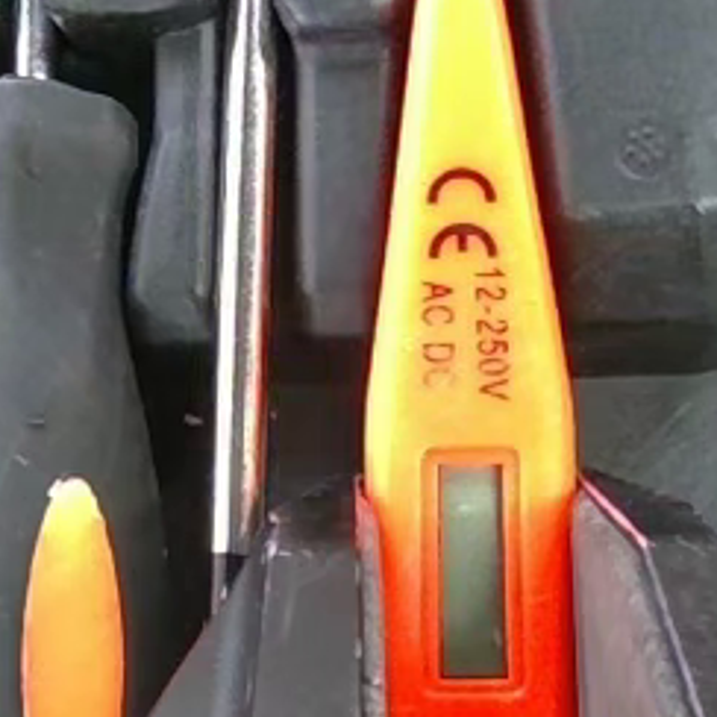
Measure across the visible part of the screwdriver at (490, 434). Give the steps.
Actual size ≈ 1.7 cm
Edge pixels: (367, 438), (575, 432)
Size in pixels = sqrt((575 - 367)^2 + (438 - 432)^2) = 208 px
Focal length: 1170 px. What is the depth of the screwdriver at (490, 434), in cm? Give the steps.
Distance from the camera = focal length * actual size / size in pixels = 1170 * 1.7 / 208 = 9.6 cm
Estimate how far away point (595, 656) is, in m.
0.087
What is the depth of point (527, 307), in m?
0.098
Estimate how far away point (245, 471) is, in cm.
10.4
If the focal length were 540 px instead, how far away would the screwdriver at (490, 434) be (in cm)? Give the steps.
Distance from the camera = focal length * actual size / size in pixels = 540 * 1.7 / 208 = 4.4 cm
